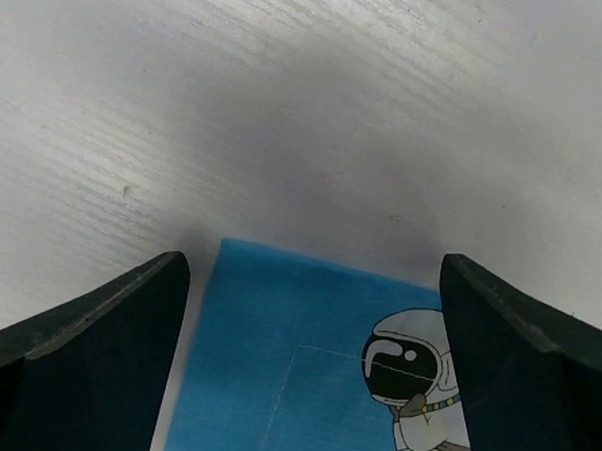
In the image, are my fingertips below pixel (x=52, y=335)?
No.
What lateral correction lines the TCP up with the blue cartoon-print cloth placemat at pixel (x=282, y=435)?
For the blue cartoon-print cloth placemat: 0.010 metres left.
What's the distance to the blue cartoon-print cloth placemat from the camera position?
It's roughly 0.158 metres from the lens.
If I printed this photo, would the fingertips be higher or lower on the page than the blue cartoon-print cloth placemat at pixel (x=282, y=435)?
In the photo, the fingertips appear higher than the blue cartoon-print cloth placemat at pixel (x=282, y=435).
